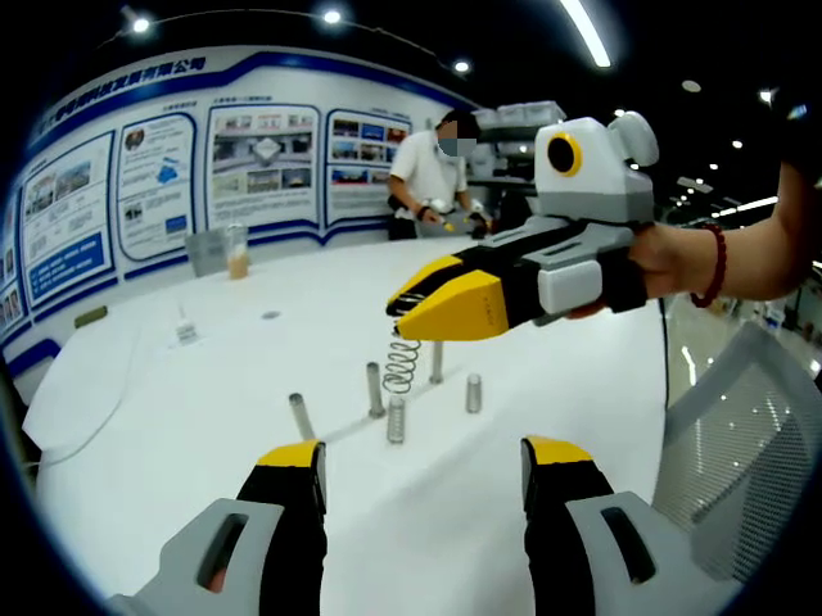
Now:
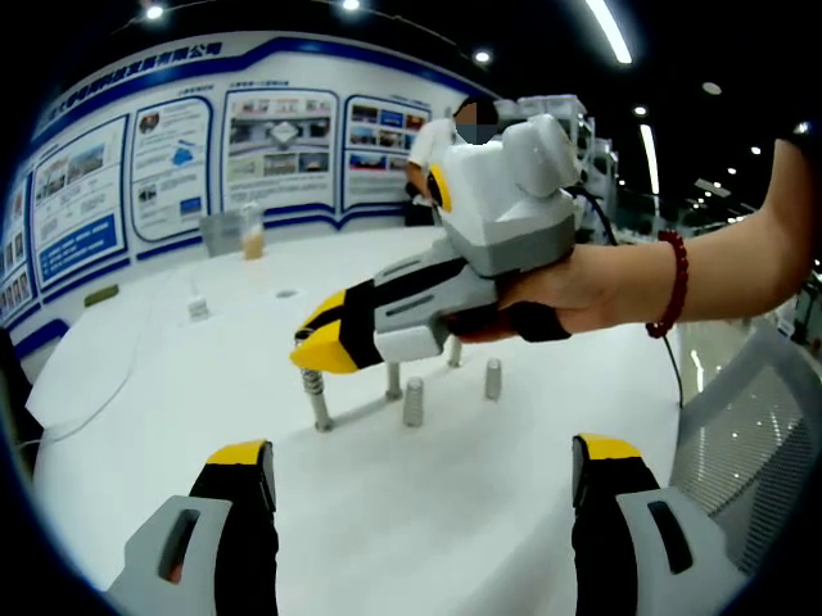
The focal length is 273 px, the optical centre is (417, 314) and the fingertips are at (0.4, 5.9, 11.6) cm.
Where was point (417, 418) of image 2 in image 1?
[400, 434]
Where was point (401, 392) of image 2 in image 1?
[384, 410]
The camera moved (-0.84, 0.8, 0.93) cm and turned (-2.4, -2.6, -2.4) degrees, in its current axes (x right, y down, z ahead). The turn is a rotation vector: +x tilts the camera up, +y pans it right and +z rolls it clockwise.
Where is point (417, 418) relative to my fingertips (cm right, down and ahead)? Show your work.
In image 1: (400, 434)
Lens distortion: small
Without the rotation = (400, 434) rotated by (2.4, 2.6, 2.4) degrees = (408, 420)
Parallax in x = 408 - 417 = -9 px, too small to triangulate
Depth ~ 22.0 cm
Right of the camera ~ 0.0 cm
Down from the camera ~ 8.8 cm
From the fingertips = (right, down, depth) - fingertips = (0.0, 8.8, 22.0) - (0.4, 5.9, 11.6) = (-0.4, 2.9, 10.4) cm
Between the fingers? no
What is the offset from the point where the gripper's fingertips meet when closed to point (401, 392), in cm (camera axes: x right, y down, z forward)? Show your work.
In image 1: (384, 410)
Lens distortion: small
Without the rotation = (384, 410) rotated by (2.4, 2.6, 2.4) degrees = (393, 396)
Parallax in x = 393 - 401 = -8 px, too small to triangulate
Depth ~ 25.3 cm
Right of the camera ~ -1.6 cm
Down from the camera ~ 7.4 cm
From the fingertips = (right, down, depth) - fingertips = (-1.6, 7.4, 25.3) - (0.4, 5.9, 11.6) = (-2.0, 1.5, 13.7) cm
Between the fingers? no
